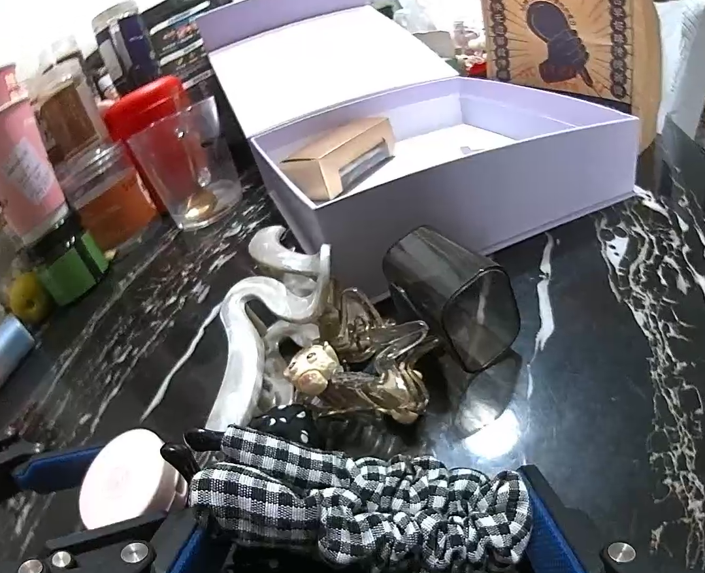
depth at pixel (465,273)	12.9cm
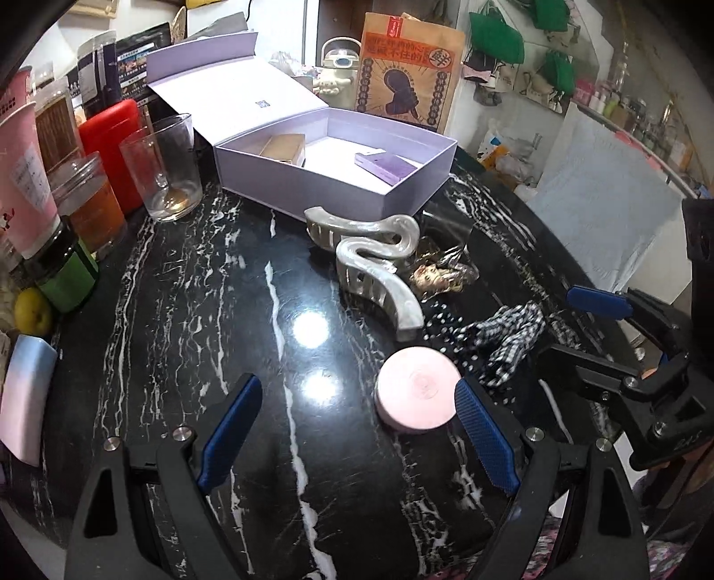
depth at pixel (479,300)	21.3cm
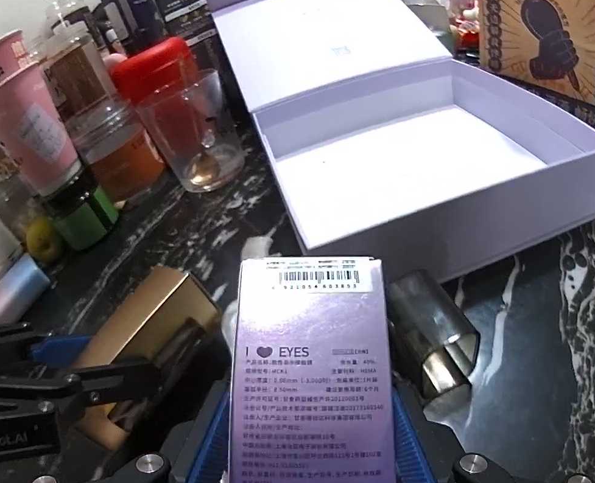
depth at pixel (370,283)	12.5cm
